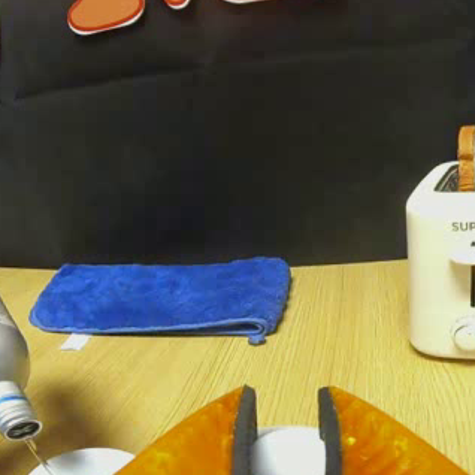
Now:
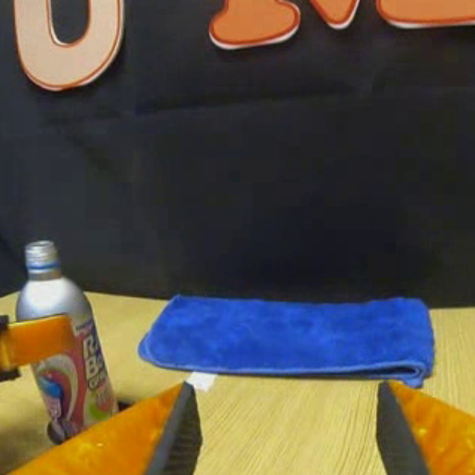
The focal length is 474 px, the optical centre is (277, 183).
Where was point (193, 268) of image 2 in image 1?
[79, 238]
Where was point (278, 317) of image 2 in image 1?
[149, 280]
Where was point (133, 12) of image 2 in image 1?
[6, 6]
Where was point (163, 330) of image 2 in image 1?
[48, 297]
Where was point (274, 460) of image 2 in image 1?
[121, 408]
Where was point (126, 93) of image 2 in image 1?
[5, 81]
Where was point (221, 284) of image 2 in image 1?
[104, 252]
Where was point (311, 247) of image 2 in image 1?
[174, 213]
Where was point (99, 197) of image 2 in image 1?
out of view
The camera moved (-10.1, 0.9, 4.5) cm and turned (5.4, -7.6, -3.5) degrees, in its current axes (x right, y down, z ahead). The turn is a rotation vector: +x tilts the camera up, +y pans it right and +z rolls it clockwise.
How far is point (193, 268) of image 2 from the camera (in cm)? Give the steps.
Match in image 1: (79, 238)
Lens distortion: too large to triangulate
Depth by eye ~ 65.5 cm
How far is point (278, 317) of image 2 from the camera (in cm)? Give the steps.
Match in image 1: (149, 280)
Lens distortion: too large to triangulate
Depth by eye ~ 55.4 cm
